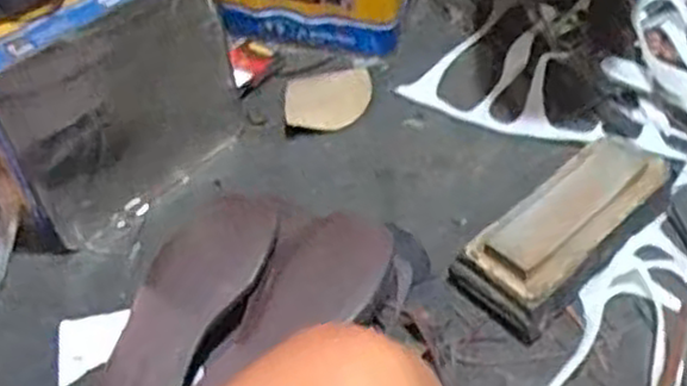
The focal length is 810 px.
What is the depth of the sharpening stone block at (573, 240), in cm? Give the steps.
Endpoints: (641, 149), (483, 309)
Physical span ≈ 22.3 cm
Span in pixels = √((641 - 483)² + (309 - 149)²) = 225 px
Depth = focal length · physical span / span in pixels = 810 · 22.3 / 225 = 80.3 cm
